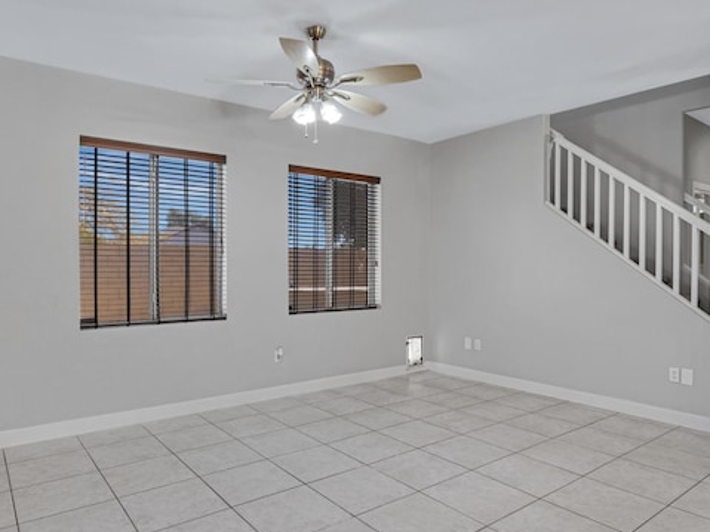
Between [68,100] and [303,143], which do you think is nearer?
[68,100]

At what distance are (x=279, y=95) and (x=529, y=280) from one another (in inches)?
116

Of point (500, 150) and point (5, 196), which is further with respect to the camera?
point (500, 150)

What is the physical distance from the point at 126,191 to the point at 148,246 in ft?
1.52

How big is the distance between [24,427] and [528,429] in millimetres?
3657

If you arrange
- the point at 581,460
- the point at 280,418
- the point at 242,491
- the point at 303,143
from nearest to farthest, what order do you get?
the point at 242,491 < the point at 581,460 < the point at 280,418 < the point at 303,143

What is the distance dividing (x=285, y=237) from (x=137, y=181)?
55.6 inches

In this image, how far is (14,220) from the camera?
3348 mm

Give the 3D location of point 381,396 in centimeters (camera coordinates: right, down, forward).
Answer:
(25, 124, 477)

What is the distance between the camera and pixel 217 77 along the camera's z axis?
148 inches

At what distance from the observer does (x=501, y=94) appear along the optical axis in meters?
4.24

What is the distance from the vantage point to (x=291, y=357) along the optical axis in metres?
4.75

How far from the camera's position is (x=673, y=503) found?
270cm

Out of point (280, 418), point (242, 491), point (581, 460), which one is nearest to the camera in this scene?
point (242, 491)

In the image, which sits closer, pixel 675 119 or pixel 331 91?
pixel 331 91

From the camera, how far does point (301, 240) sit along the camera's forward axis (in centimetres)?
492

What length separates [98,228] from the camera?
12.2ft

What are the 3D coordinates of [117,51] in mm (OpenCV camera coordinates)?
(-1590, -1440, 3260)

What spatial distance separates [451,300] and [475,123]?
75.9 inches

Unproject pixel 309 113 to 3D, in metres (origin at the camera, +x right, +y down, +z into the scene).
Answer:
(-0.31, -1.02, 3.33)

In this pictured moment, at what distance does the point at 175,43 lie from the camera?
10.4ft

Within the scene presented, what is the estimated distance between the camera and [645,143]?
5.41 metres

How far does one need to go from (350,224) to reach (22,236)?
3014 millimetres
